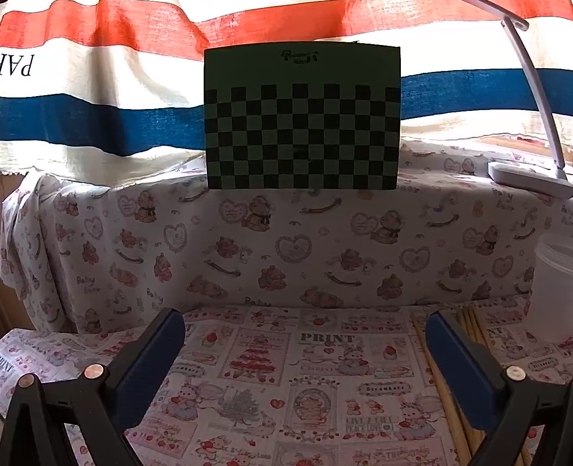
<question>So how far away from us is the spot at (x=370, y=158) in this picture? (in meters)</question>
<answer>0.235 meters from the camera.</answer>
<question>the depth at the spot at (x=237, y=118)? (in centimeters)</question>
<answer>23.0 centimeters.</answer>
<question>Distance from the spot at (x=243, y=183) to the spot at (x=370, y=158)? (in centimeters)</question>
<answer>Estimated: 11.5 centimeters.</answer>
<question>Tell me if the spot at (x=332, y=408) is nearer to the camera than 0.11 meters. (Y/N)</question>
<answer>N.</answer>
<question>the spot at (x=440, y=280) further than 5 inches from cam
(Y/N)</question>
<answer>Y.</answer>
